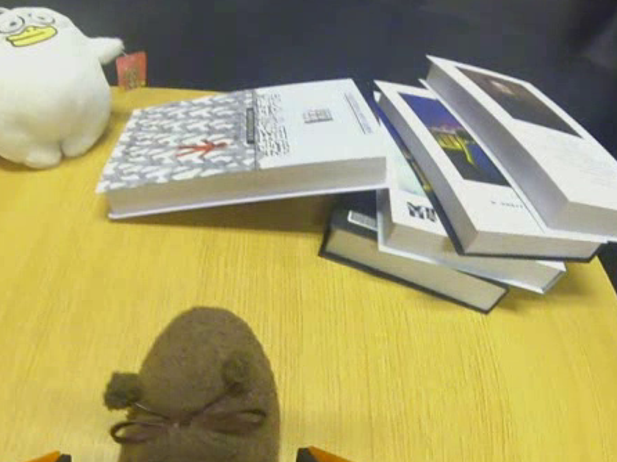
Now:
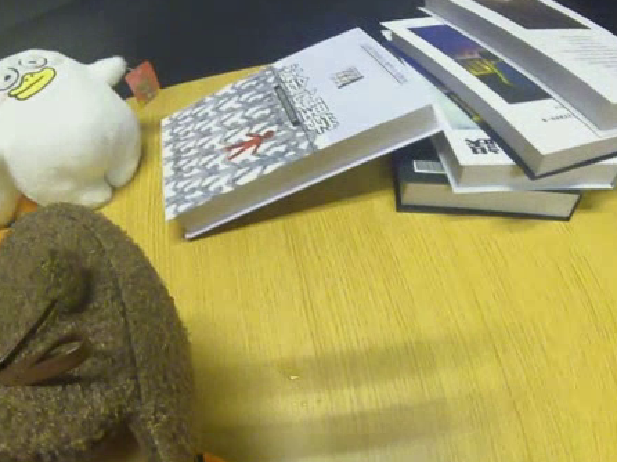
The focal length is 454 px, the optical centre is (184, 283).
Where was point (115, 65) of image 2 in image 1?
[113, 46]
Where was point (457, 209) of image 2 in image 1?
[377, 270]
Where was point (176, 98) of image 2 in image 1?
[156, 96]
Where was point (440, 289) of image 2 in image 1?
[328, 332]
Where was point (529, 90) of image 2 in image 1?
[490, 174]
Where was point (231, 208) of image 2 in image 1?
[160, 201]
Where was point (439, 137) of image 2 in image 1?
[382, 194]
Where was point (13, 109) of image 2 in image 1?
[4, 52]
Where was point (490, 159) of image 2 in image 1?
[424, 225]
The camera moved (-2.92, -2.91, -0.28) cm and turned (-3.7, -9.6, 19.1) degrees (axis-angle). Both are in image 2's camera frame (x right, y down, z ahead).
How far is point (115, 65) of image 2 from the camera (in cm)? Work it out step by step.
Match in image 1: (113, 46)
Lens distortion: too large to triangulate
Estimated depth ≈ 43.5 cm
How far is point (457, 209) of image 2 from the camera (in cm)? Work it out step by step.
Match in image 1: (377, 270)
Lens distortion: too large to triangulate
Estimated depth ≈ 32.3 cm
